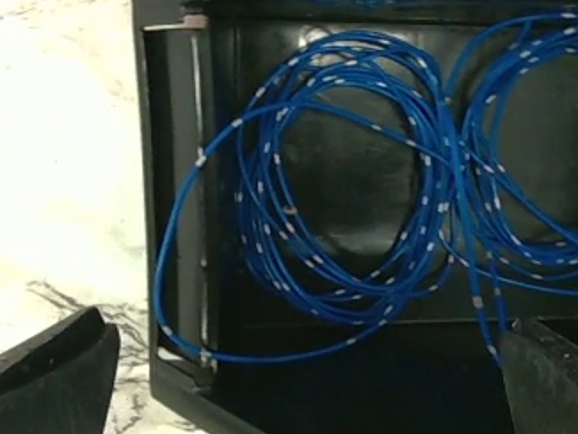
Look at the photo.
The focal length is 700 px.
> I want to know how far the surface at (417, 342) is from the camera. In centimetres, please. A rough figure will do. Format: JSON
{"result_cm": 22}
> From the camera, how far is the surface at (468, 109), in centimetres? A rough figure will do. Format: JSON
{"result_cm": 21}
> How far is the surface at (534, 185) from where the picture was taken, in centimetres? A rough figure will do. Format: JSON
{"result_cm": 23}
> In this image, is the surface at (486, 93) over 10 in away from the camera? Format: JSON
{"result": false}
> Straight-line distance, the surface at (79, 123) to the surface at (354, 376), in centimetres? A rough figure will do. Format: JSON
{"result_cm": 11}
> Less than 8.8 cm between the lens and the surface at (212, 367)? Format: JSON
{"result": false}
